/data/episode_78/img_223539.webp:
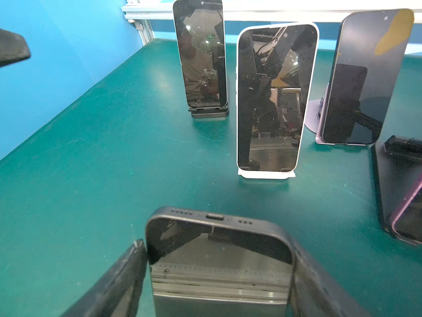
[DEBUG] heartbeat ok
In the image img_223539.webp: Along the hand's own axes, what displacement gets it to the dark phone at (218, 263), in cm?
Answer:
The gripper-frame move from the fingertips to the dark phone at (218, 263) is 0.5cm right, 0.1cm down and 0.8cm back.
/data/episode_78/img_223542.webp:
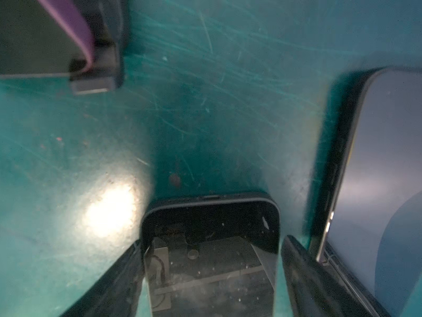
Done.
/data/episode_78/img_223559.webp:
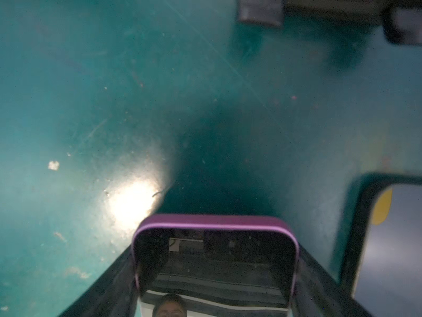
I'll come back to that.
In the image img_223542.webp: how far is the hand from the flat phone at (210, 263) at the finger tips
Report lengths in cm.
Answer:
From the fingertips, the distance to the flat phone at (210, 263) comes to 0.9cm.
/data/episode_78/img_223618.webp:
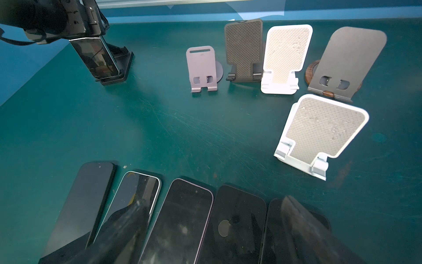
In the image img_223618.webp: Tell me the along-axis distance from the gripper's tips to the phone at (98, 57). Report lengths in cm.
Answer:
The approach depth from the fingertips to the phone at (98, 57) is about 31.5cm.
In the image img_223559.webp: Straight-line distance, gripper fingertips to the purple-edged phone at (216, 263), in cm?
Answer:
The purple-edged phone at (216, 263) sits 1.3cm from the gripper's fingertips.
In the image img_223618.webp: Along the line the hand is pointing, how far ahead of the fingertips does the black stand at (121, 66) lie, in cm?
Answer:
Ignoring sideways offset, the black stand at (121, 66) is ahead of the fingertips along the gripper's axis by 37.0cm.
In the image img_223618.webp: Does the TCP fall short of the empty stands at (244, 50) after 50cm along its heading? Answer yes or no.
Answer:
no
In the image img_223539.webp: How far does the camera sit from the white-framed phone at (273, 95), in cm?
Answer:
The white-framed phone at (273, 95) appears at a camera distance of 18.5cm.
